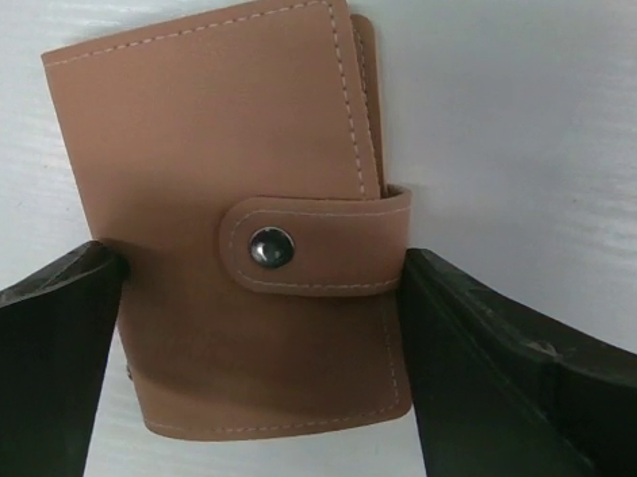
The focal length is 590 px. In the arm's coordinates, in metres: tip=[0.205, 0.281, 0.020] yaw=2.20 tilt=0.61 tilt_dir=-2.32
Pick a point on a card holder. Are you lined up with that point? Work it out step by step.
Card holder: pixel (221, 116)
Where the gripper would land if it went straight down: (256, 260)
Offset right in the image ≈ -0.007 m
Offset up in the image ≈ 0.037 m
Image right, in the arm's axes = (cos(yaw), sin(yaw)) = (cos(2.20), sin(2.20)) = (-0.589, 0.808)
Image up, in the arm's axes = (-sin(yaw), cos(yaw)) = (-0.808, -0.589)
Move = offset right × image right + offset up × image up = -0.007 × (-0.589, 0.808) + 0.037 × (-0.808, -0.589) = (-0.026, -0.027) m
Target = tip + move = (0.205, 0.281) + (-0.026, -0.027) = (0.179, 0.254) m
Distance to move = √((-0.026)² + (-0.027)²) = 0.037 m
Lined up (within 0.02 m)? 0.037 ≥ 0.02, so no
